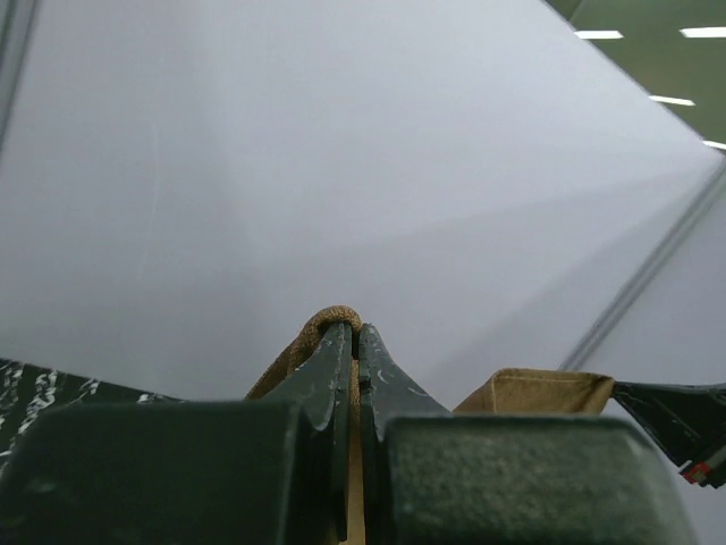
Query: Is the distance from the camera to the spot at pixel (378,103) greater than the distance to the spot at pixel (514,229)?
Result: No
Query: Is the distance from the camera to the spot at pixel (312,76) greater than the distance to the spot at pixel (124,352)?
Result: No
Query: How far is the spot at pixel (491,77) from where the picture was taken in centimetres?
Result: About 71.5 cm
Query: distance from camera to the spot at pixel (225,268) in centimetres?
Result: About 76.1 cm
Query: Find the distance between the spot at pixel (463,158) and the camera. Report lengths in centimetres.
Result: About 76.9 cm
